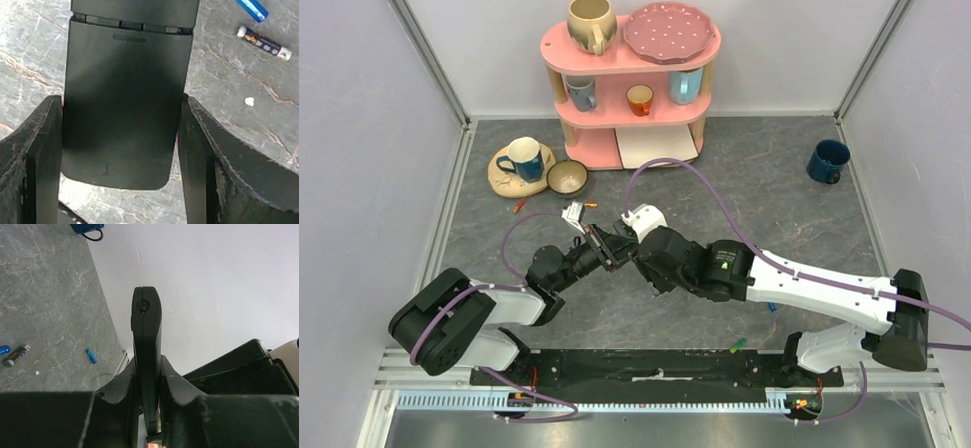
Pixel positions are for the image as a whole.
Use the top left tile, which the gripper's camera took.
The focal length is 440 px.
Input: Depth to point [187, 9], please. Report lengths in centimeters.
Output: 12.7
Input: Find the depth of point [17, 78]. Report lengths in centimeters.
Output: 31.4
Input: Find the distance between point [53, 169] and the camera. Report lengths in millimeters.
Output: 119
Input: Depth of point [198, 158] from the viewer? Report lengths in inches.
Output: 4.2
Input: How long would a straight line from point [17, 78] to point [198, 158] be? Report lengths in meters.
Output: 0.236
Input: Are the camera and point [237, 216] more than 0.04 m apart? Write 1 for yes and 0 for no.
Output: 1
